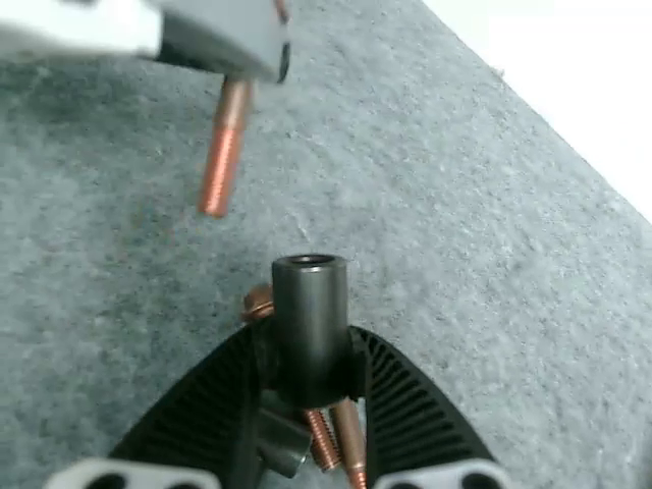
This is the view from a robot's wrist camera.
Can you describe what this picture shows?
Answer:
A black-fingered gripper holds a dark metal cylinder above some copper-coloured threaded rods and another dark cylinder, while a blurry grey and white device at the top left has another copper-coloured rod at its tip.
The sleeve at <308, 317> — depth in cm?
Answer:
11.2 centimetres
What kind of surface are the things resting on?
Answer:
They are on a mottled grey surface that looks like felt.
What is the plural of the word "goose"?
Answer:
Geese
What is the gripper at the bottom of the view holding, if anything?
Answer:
A dark grey metal cylinder with a hole
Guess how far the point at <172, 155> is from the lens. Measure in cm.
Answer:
22.1 centimetres
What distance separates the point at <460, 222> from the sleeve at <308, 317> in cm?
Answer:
19.3 centimetres
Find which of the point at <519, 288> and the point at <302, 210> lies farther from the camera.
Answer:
the point at <519, 288>
